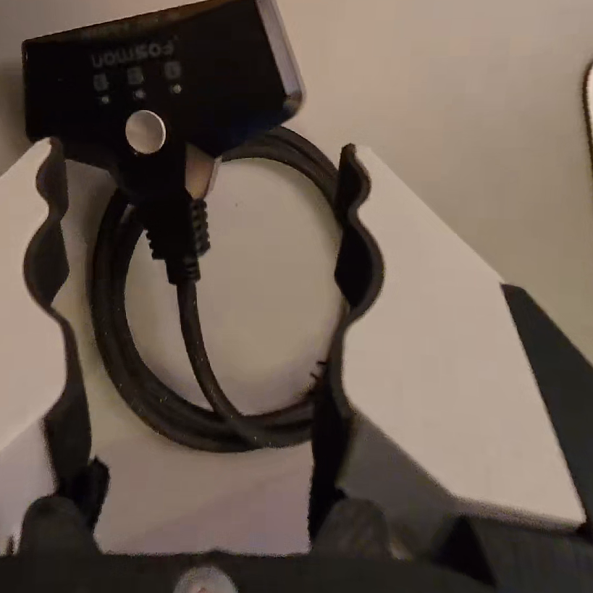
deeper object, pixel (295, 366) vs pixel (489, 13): Pixel (489, 13).
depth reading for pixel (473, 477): 72mm.
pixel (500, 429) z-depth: 77mm.
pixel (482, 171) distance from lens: 323mm.
